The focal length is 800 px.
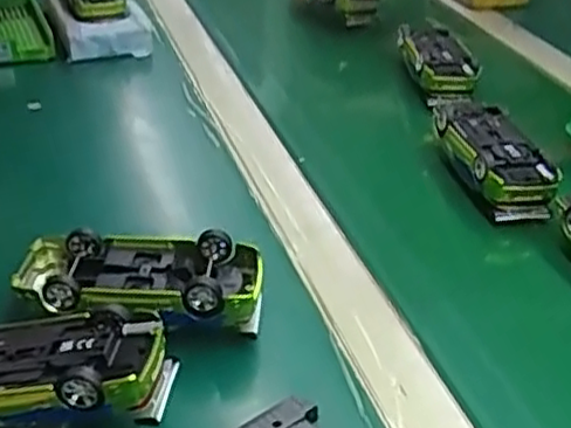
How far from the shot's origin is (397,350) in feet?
1.41

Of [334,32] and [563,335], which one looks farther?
[334,32]

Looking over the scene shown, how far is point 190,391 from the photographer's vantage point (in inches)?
15.28

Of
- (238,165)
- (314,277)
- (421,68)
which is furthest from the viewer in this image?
(421,68)

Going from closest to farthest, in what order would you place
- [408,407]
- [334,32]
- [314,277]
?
[408,407]
[314,277]
[334,32]

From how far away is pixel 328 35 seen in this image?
87.0 cm

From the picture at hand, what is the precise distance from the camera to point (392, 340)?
43.5 centimetres

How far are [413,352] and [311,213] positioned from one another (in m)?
0.14

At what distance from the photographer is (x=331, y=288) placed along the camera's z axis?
0.48 metres

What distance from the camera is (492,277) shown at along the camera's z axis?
57.5cm

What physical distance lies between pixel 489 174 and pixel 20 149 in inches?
13.66

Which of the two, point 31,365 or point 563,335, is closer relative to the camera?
point 31,365

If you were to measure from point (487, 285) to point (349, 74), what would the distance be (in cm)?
35.9

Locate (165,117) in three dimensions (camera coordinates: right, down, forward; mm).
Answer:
(-98, -79, 652)

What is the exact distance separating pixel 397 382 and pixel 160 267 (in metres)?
0.14

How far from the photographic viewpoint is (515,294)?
1.842 ft

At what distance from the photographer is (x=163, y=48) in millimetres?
712

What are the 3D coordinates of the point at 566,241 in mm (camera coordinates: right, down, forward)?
(178, 17, 517)

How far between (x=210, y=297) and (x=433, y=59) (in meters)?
0.38

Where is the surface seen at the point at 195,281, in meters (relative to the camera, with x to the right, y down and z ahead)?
(-0.046, 0.034, 0.410)

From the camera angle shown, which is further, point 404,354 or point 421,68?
point 421,68

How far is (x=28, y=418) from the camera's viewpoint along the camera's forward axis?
0.35 metres

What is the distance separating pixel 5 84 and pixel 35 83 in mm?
48
